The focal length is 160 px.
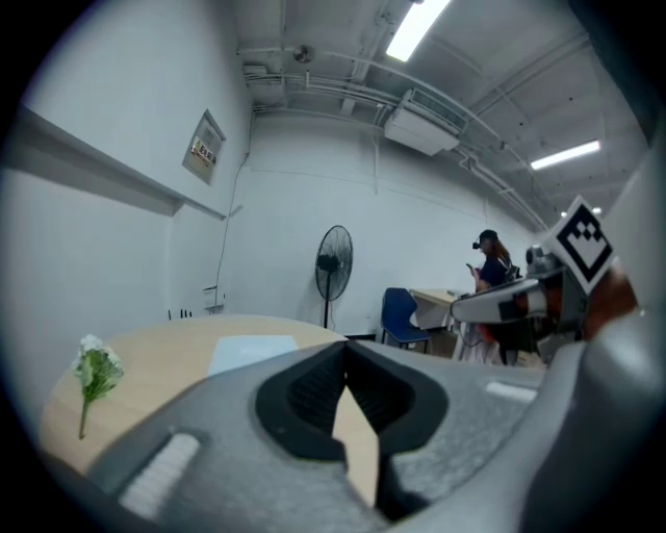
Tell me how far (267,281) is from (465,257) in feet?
10.119

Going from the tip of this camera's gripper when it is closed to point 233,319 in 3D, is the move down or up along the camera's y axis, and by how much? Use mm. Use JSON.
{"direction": "down", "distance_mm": 207}

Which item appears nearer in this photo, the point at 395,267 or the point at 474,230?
the point at 395,267

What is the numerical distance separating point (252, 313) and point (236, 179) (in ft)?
5.247

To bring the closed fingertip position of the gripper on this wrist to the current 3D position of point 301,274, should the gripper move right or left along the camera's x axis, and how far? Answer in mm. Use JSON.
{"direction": "left", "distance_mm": 431}

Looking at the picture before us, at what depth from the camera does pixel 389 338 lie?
1.717 m

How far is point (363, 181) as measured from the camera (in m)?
1.868

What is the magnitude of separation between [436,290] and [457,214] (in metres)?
1.385

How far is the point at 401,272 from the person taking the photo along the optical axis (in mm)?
2028

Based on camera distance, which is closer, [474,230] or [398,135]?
[398,135]

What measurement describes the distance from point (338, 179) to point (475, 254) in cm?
270.3

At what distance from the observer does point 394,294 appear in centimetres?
164.3

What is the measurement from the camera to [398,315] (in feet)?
5.215

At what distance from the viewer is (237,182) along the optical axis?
1.540 m

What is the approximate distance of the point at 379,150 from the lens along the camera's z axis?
1.895 metres

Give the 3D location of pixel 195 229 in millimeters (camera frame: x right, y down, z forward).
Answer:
(-1233, -308, 1064)

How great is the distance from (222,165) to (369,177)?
1715 mm

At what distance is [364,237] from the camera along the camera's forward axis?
6.241 feet

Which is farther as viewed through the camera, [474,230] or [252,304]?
[474,230]

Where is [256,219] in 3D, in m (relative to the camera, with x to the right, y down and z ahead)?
(-0.930, -0.526, 1.639)

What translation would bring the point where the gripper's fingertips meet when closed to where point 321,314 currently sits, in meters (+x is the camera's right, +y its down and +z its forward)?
(-0.215, 0.547, 1.730)

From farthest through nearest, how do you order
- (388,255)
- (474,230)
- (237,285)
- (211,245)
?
(474,230) > (388,255) > (237,285) > (211,245)

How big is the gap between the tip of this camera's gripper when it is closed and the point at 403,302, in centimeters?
170.6

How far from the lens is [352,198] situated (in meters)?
1.847

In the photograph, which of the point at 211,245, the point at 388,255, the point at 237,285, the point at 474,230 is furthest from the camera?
the point at 474,230

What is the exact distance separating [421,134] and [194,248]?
109.70 inches

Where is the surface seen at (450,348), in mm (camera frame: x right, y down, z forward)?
(1647, 1227, 1875)
